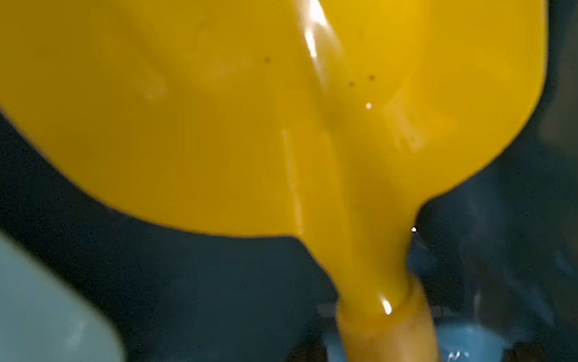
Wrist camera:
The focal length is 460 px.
[request] Tell me the distance between the spot at 360,338 and the spot at 8,256.
A: 14 millimetres B: 7 millimetres C: 27 millimetres D: 55 millimetres
[reply] D
[request] Checking: how far is the spot at 391,5 from my camera right now?
A: 211 millimetres B: 118 millimetres C: 379 millimetres D: 66 millimetres
[reply] D
[request] Tell me the distance between the camera and the spot at 1,271.
A: 84 millimetres B: 156 millimetres C: 46 millimetres
[reply] A
[request] How far into the scene is the spot at 333,260, counting from the camera?
A: 45 millimetres B: 24 millimetres C: 157 millimetres D: 84 millimetres
[reply] D
[request] Please give distance of the spot at 391,5 from the spot at 250,245.
A: 228 millimetres B: 48 millimetres C: 495 millimetres D: 105 millimetres
[reply] B
